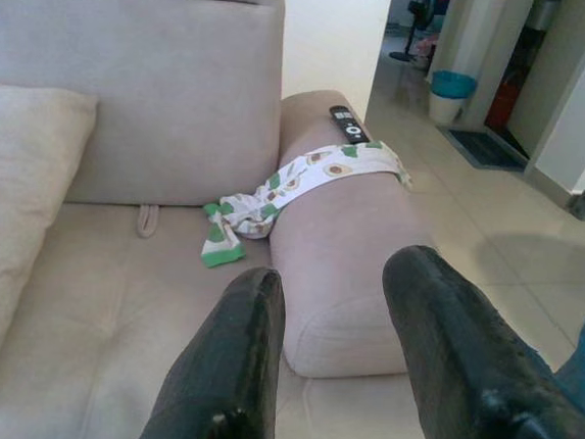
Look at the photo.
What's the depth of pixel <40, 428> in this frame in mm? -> 484
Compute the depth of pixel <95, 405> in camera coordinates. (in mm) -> 512
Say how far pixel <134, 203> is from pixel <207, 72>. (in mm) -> 301
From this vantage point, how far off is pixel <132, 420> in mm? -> 504
